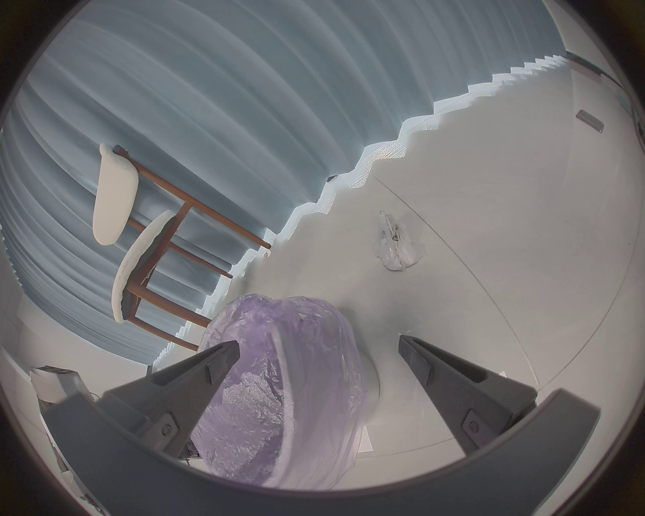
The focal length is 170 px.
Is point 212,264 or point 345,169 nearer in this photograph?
point 345,169

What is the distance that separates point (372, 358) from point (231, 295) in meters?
0.764

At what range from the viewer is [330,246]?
1.675 ft

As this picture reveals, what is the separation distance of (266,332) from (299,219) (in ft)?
2.039

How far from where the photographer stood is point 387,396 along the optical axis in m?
0.240

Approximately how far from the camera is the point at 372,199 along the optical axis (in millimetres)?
489

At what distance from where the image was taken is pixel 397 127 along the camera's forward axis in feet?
1.621

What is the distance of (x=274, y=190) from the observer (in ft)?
2.157

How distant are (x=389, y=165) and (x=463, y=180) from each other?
25.2 cm

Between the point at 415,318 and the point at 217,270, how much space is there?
36.63 inches

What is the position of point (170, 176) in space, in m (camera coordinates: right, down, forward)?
(-0.551, -0.298, 0.475)

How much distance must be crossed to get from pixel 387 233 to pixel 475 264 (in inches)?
6.95

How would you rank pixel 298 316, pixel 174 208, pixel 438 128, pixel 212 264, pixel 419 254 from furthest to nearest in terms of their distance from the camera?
1. pixel 212 264
2. pixel 174 208
3. pixel 438 128
4. pixel 419 254
5. pixel 298 316

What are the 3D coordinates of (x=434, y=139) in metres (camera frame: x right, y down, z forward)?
(0.358, -0.374, 0.424)

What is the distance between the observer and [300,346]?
140 millimetres

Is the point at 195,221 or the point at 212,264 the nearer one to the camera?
the point at 195,221

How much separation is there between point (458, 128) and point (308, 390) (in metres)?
0.727

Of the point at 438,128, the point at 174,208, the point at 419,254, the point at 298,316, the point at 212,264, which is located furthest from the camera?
the point at 212,264

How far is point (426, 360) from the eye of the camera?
0.066 m

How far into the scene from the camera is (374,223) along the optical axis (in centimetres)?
44.2

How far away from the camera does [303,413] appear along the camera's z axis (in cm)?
10.3

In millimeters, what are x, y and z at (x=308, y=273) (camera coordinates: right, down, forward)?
(-38, 45, 518)

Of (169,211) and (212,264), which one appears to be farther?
(212,264)
